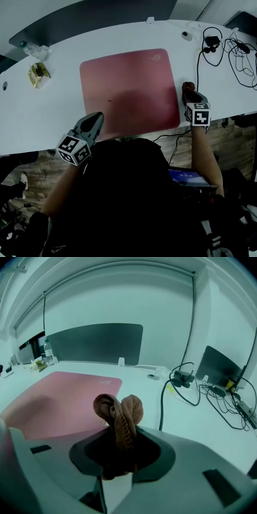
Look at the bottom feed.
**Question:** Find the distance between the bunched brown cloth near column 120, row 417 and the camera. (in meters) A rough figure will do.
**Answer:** 0.09 m.

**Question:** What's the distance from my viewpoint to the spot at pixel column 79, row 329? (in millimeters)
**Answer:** 366 mm.

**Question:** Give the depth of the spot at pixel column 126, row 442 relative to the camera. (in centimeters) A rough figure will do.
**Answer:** 8 cm.

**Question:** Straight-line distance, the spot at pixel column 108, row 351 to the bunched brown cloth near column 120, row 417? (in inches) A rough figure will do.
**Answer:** 18 in.

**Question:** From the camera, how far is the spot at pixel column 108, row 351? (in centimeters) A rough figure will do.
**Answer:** 44 cm.

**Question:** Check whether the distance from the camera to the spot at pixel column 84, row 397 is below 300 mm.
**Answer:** Yep.

